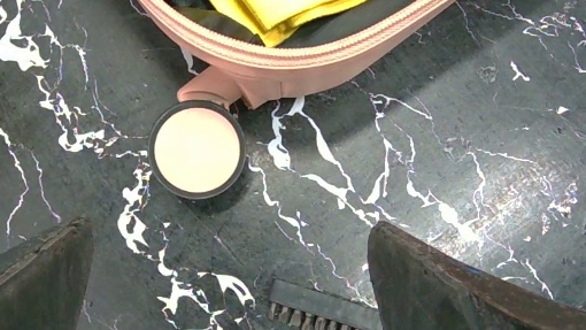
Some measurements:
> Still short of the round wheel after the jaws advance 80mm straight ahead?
Yes
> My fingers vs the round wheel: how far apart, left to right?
19mm left
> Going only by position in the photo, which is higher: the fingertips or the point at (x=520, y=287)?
The fingertips
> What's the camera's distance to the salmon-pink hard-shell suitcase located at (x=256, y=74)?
221mm
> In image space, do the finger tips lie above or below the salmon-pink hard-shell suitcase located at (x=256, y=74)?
Below
